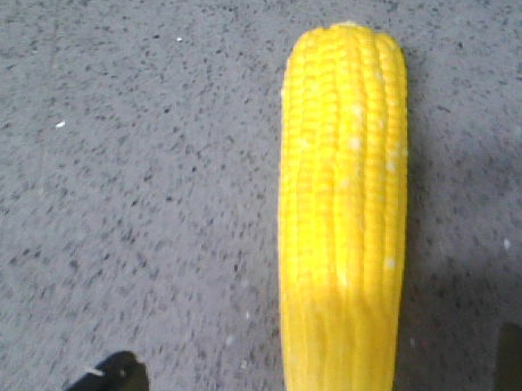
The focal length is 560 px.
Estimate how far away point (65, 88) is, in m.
0.267
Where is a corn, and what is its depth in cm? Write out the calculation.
Position in the image: (342, 205)
Opposite edges: (279, 270), (401, 272)
Apparent span = √((401 − 279)² + (272 − 270)²) = 122 px
Real span ≈ 4.6 cm
Distance from the camera = focal length × real span ÷ apparent span = 560 × 4.6 ÷ 122 = 21.1 cm
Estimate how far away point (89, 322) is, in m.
0.242
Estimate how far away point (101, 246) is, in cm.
25.0
